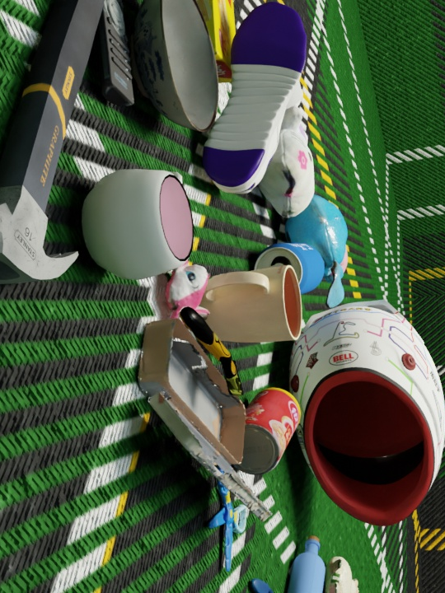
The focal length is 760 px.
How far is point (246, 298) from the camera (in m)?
0.795
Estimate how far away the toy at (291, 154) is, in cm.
114.9
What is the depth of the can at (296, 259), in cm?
111.0
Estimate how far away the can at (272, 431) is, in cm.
92.1
